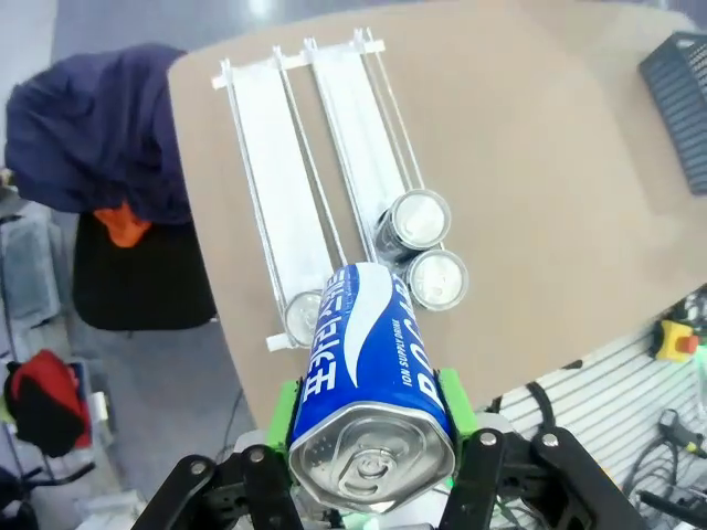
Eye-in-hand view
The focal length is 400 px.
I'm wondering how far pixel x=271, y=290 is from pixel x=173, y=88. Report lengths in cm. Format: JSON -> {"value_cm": 32.9}
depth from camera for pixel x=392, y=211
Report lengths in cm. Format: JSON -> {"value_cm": 35.2}
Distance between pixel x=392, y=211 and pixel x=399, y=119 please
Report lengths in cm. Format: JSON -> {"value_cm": 22.3}
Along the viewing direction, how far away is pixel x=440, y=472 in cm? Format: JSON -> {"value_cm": 12.0}
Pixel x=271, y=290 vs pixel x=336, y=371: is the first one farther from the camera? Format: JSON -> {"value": true}
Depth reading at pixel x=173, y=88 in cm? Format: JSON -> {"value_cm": 48.1}
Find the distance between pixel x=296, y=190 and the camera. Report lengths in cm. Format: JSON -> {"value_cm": 48.4}
